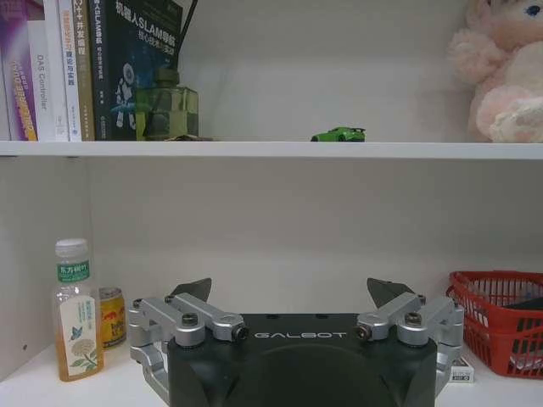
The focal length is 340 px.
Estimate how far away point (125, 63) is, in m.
0.496
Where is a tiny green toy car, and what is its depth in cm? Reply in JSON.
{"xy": [342, 135], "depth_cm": 45.6}
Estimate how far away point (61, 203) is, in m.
0.605
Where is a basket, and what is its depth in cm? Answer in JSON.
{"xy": [504, 335], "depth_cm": 49.0}
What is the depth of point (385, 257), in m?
0.659
